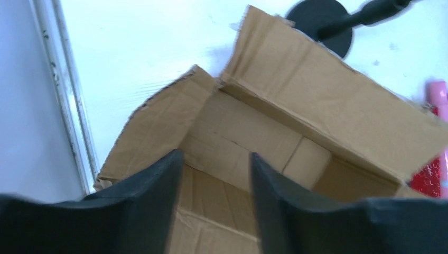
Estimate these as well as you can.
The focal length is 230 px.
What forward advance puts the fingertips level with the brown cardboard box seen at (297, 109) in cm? 7.1 cm
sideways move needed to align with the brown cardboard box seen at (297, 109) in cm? 7.5 cm to the right
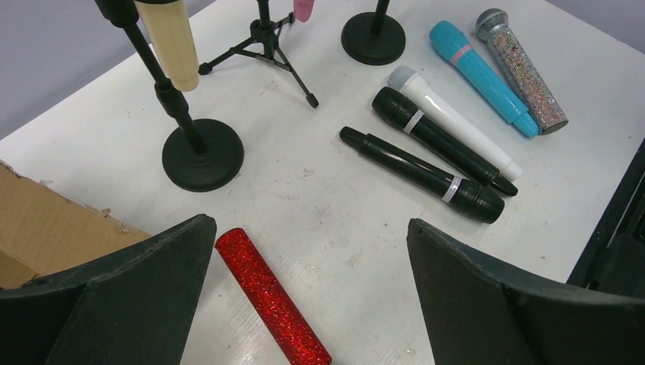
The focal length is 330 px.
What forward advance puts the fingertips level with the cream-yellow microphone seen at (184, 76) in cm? 17.4 cm
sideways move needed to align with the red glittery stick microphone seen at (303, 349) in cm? 1.3 cm to the left
